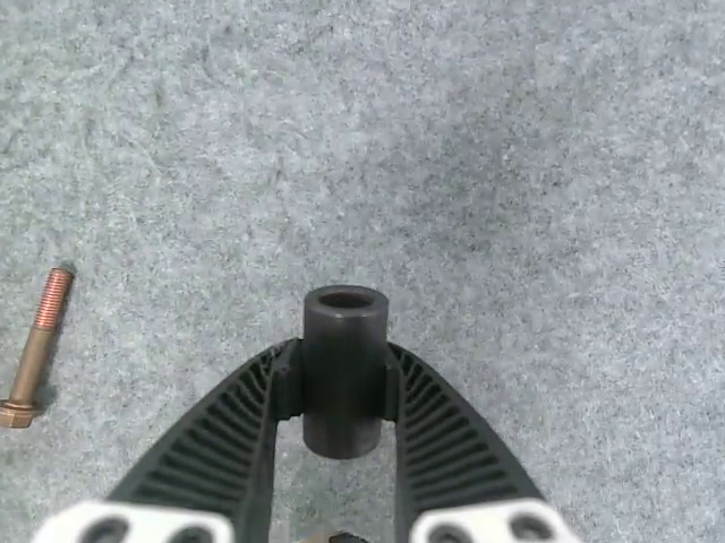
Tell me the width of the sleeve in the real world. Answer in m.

~0.020 m.

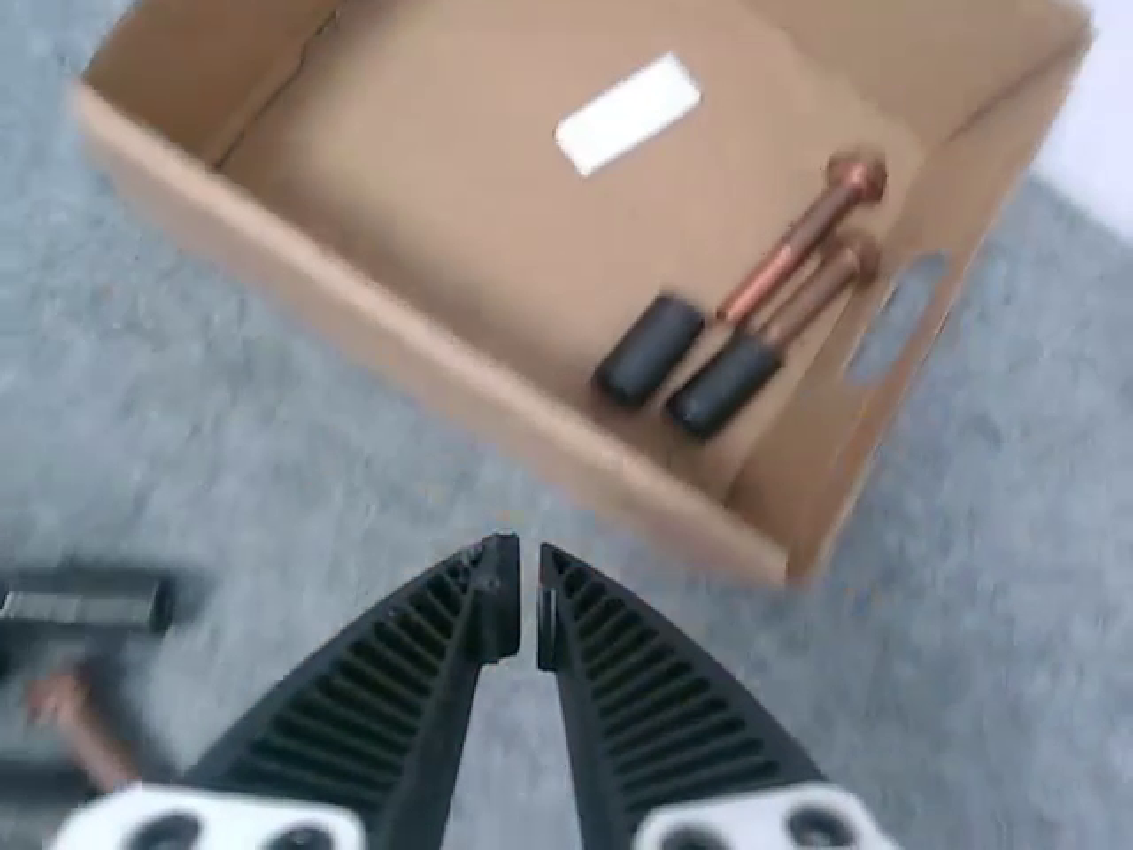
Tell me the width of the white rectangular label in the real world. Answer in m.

~0.021 m.

